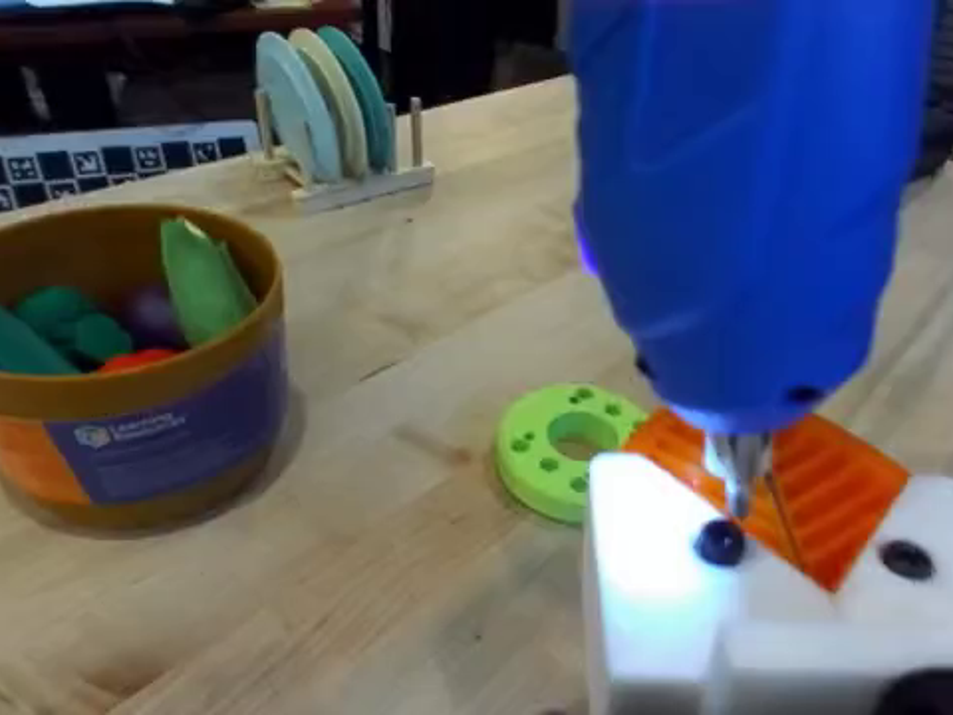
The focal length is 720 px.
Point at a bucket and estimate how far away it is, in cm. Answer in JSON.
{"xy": [126, 449], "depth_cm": 28.7}
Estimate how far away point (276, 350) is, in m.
0.332
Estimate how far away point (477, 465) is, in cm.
38.2
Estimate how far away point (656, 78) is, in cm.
9.0
